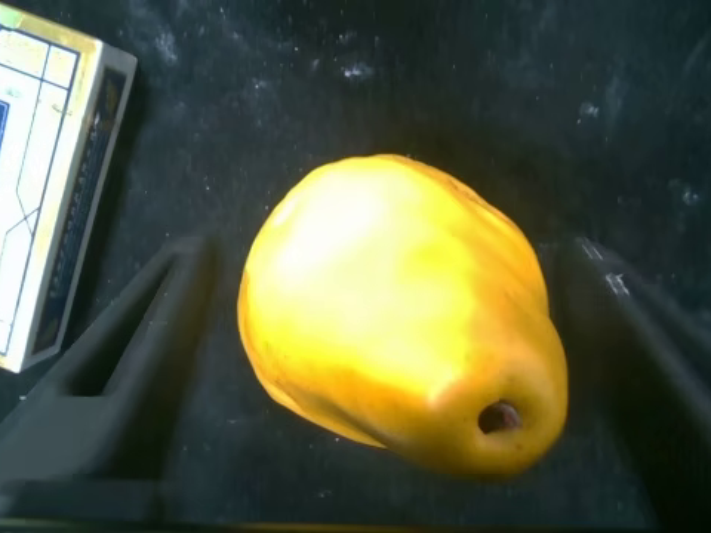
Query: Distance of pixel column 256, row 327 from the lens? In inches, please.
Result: 3.9 in from the camera.
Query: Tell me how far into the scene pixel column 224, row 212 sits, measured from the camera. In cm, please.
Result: Somewhere near 14.3 cm.
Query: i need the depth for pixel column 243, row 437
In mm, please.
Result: Roughly 152 mm from the viewpoint.
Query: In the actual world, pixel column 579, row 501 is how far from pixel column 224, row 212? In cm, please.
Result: They're about 14.1 cm apart.
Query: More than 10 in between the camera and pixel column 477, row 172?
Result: no
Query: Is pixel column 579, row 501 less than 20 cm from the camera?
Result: yes
